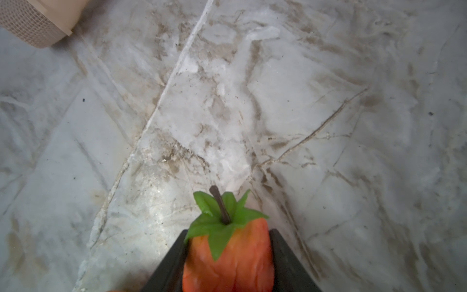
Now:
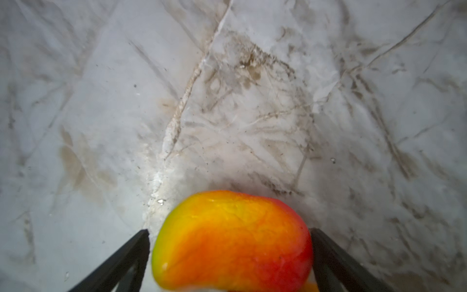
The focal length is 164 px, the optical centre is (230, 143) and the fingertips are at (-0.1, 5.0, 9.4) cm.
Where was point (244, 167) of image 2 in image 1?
[158, 259]
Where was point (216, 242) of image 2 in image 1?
out of view
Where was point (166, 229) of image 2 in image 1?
out of view
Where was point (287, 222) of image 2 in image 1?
out of view
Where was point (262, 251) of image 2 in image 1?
out of view
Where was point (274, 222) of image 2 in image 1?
out of view
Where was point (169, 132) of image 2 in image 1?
[97, 221]
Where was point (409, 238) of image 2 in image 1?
out of view
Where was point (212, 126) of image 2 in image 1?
[134, 217]
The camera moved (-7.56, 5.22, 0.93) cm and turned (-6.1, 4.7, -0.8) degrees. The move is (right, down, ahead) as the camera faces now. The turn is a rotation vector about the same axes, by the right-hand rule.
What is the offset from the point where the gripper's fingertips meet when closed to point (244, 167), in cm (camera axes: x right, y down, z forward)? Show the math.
Match in image 1: (158, 259)
Lens distortion: small
Without the rotation = (158, 259) rotated by (6.1, -4.7, 0.8) degrees = (145, 237)
Shift in x = 145 - 244 = -99 px
Pixels from centre = 145 - 230 = -85 px
Depth = (focal length * move right - pixels from centre * move ahead) / shift = (164 * (-7.56) - (-85) * 0.93) / (-99) = (-1239.84 - (-79.05)) / (-99) = -1160.79 / (-99) = 11.7 cm
Right of the camera = (x - centre x) * depth / focal length = (244 - 230) * 11.7 / 164 = 1.0 cm
Down from the camera = (y - centre y) * depth / focal length = (167 - 143) * 11.7 / 164 = 1.7 cm
From the fingertips = (right, down, depth) - fingertips = (1.0, 1.7, 11.7) - (-0.1, 5.0, 9.4) = (1.1, -3.3, 2.3) cm
Is that point where the fingertips would close? no
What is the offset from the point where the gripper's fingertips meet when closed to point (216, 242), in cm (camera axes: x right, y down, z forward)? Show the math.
Match in image 1: out of view, so can't triangulate
Depth ≈ 7.5 cm
Right of the camera ≈ -0.6 cm
Down from the camera ≈ 4.3 cm
From the fingertips = (right, down, depth) - fingertips = (-0.6, 4.3, 7.5) - (-0.1, 5.0, 9.4) = (-0.5, -0.7, -1.9) cm
Is that point where the fingertips would close? maybe
